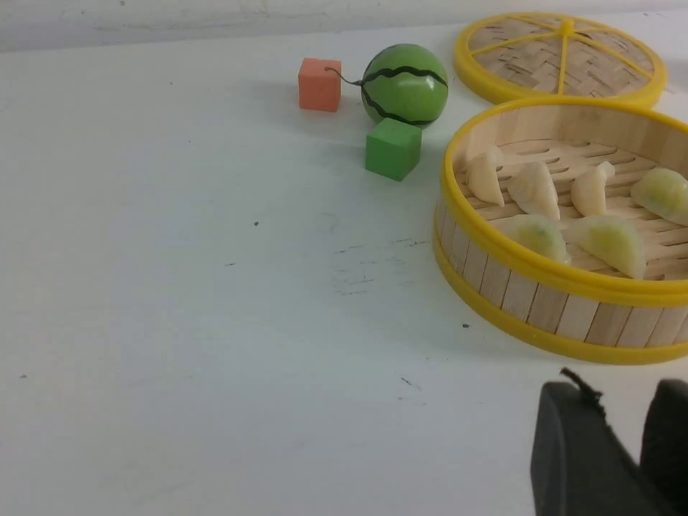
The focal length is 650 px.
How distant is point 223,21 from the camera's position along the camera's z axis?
0.739 meters

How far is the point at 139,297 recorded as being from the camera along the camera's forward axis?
1.391 ft

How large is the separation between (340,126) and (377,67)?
7.0cm

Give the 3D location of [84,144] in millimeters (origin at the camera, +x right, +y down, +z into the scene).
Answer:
(-218, -96, 558)

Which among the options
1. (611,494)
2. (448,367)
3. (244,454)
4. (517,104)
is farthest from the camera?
(517,104)

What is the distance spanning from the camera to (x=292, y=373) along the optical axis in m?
0.379

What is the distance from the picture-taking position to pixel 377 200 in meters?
0.512

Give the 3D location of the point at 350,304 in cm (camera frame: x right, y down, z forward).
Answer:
(0.4, 3.1, 42.3)

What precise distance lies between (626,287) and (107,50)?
0.578 metres

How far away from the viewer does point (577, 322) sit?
1.240 feet

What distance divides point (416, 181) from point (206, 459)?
288 mm

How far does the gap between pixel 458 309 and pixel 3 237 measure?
0.320m

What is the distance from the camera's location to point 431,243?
47.2cm

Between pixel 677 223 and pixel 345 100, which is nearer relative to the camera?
pixel 677 223

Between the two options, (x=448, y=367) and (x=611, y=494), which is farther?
(x=448, y=367)

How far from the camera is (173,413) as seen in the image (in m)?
0.357

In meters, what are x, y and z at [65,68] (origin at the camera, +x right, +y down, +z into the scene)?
(-0.277, -0.189, 0.660)

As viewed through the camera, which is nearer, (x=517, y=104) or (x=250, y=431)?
(x=250, y=431)

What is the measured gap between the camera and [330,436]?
1.142ft

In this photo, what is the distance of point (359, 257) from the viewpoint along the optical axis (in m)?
0.459

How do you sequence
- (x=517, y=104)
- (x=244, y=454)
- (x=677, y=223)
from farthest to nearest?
(x=517, y=104) → (x=677, y=223) → (x=244, y=454)

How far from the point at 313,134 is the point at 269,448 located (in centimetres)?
32.2

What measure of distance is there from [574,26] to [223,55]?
15.03 inches
